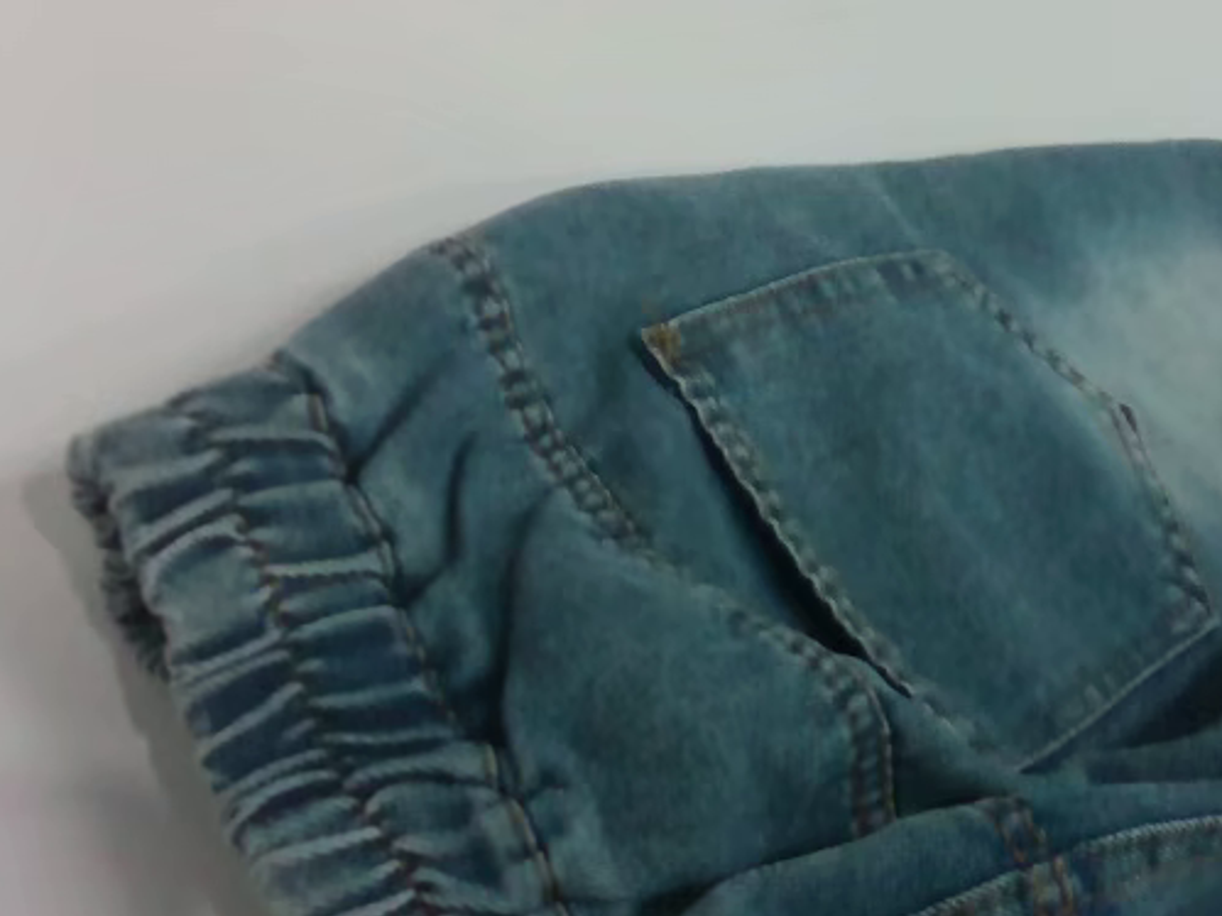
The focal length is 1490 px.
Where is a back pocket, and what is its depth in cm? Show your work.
Position in the image: (961, 495)
Endpoints: (803, 273), (1116, 700)
Size in pixels = √((1116 − 803)² + (700 − 273)²) = 529 px
Actual size ≈ 12.6 cm
Depth = focal length × actual size / size in pixels = 1490 × 12.6 / 529 = 35.5 cm
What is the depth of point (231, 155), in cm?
30.9
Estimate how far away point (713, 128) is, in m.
0.39
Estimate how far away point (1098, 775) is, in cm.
31.5
